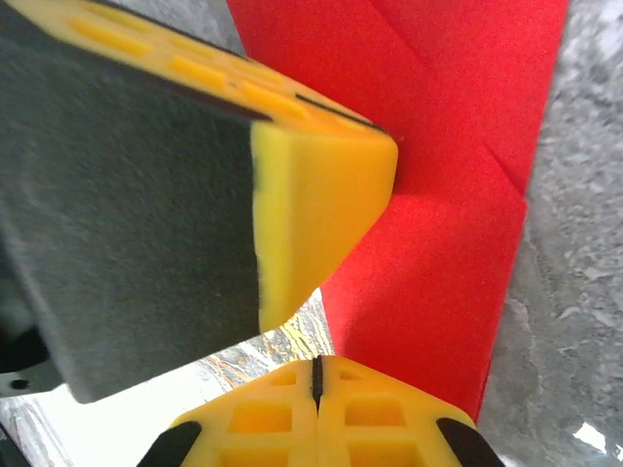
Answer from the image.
camera range to point (609,171): 6 cm
point (609,171) ↔ point (470,339) distance: 4 cm
further back: point (161,185) or point (358,33): point (358,33)
distance from point (257,65) to point (161,185): 5 cm
point (434,324) depth (from camera): 8 cm
point (571,271) distance to camera: 7 cm
point (257,65) observed depth: 8 cm
